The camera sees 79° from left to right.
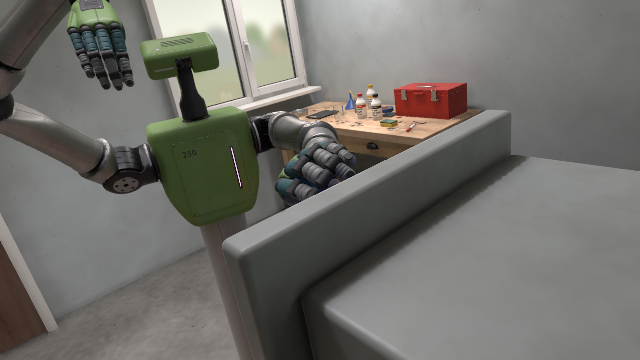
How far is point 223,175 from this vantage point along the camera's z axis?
1114mm

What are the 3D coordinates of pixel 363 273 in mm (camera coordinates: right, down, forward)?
(30, 63, 265)

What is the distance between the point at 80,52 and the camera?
593 mm

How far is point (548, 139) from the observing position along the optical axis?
2.206 m

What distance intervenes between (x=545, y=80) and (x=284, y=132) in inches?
69.04

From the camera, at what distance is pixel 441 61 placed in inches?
99.74

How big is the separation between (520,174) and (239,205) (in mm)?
904

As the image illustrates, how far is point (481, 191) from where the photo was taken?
1.151 feet

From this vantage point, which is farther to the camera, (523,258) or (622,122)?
(622,122)

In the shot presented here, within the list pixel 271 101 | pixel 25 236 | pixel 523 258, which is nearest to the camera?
pixel 523 258

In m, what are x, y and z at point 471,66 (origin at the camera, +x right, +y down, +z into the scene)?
(0.927, -0.694, 2.394)

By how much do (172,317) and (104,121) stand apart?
1337 millimetres

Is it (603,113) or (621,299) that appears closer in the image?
(621,299)

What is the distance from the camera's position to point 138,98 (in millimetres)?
2668

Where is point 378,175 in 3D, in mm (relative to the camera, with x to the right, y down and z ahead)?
(45, -3, 301)

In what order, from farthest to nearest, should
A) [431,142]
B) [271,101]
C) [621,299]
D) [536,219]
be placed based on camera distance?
[271,101] > [431,142] > [536,219] > [621,299]

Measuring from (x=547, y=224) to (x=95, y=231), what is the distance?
9.572ft

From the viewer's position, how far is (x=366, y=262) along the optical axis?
27.7 cm

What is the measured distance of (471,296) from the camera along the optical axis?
0.229 meters

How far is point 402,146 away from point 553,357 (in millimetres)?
2156

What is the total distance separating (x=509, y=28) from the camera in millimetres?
2154

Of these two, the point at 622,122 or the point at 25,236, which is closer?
the point at 622,122

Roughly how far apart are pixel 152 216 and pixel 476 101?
2.377m
